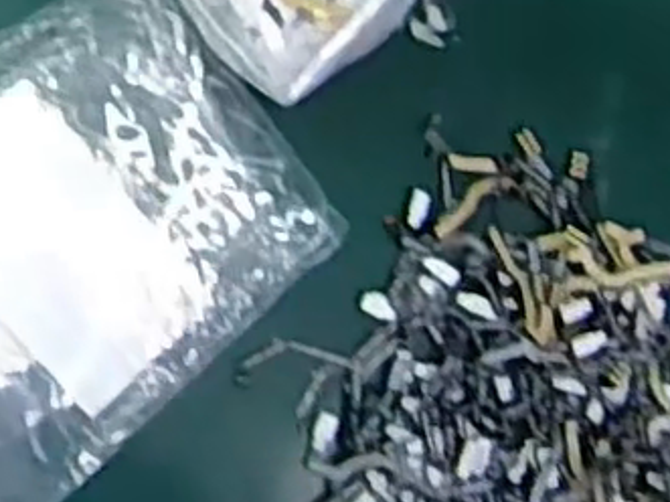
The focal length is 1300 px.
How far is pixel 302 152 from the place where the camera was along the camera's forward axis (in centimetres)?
37.8

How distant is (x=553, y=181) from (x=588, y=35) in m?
0.04

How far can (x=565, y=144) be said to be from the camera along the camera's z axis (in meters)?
0.41

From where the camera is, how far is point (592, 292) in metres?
0.40

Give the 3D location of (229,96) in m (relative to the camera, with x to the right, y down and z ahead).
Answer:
(-0.030, -0.044, 0.371)

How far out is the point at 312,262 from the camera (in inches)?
14.72

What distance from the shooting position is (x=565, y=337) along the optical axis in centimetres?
40.1

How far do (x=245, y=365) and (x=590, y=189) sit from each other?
118 mm

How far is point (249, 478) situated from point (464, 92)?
0.431 ft

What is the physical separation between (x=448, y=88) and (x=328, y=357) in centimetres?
8.8

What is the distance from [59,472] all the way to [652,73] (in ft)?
0.70

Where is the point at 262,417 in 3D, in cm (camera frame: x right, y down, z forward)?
(-2.1, 4.9, 37.8)

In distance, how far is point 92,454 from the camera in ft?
1.18

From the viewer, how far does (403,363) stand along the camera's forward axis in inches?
15.27

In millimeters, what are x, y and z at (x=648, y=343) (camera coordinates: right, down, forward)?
(93, 28, 411)

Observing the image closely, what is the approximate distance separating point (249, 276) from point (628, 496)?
0.13 metres

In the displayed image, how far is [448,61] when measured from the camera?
1.315ft

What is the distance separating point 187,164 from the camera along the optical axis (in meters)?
0.37
